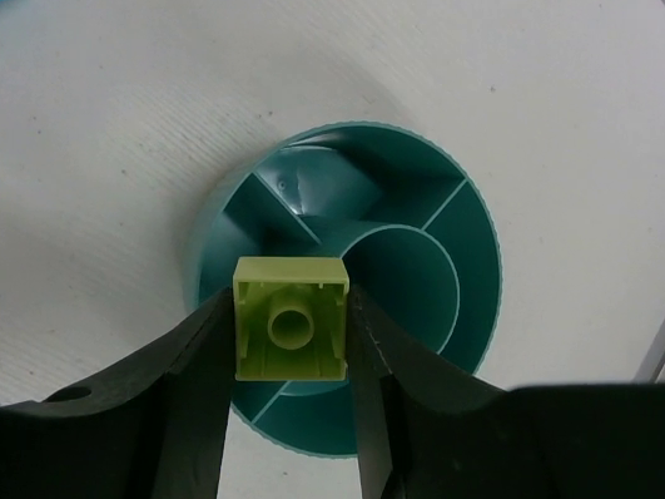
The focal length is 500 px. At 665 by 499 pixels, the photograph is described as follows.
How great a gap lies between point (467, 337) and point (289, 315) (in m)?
0.141

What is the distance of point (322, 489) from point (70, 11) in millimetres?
317

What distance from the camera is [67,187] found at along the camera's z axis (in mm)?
250

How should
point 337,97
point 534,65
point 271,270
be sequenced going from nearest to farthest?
point 271,270, point 337,97, point 534,65

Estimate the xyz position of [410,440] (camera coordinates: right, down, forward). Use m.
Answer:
(0.008, 0.020, 0.053)

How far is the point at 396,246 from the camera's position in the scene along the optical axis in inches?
8.87

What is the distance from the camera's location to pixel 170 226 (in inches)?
10.72

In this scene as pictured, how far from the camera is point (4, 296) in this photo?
24.3 centimetres

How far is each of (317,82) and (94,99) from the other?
0.127 meters

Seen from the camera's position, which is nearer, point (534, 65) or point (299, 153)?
point (299, 153)

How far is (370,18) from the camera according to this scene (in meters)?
0.308

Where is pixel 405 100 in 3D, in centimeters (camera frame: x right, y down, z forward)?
(4.7, -9.7, 32.3)

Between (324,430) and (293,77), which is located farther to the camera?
(293,77)

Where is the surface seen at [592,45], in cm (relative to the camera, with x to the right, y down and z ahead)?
(20.2, -15.8, 38.5)

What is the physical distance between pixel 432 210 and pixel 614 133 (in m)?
0.261

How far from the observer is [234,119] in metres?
0.281

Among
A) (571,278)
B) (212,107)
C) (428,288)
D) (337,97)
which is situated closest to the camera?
(428,288)

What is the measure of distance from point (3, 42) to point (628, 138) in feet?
1.446

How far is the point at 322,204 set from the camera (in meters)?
0.283

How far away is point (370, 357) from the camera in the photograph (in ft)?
0.300

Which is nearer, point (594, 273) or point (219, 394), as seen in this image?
point (219, 394)

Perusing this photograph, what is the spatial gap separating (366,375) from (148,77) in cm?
23.1

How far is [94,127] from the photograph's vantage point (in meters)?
0.252
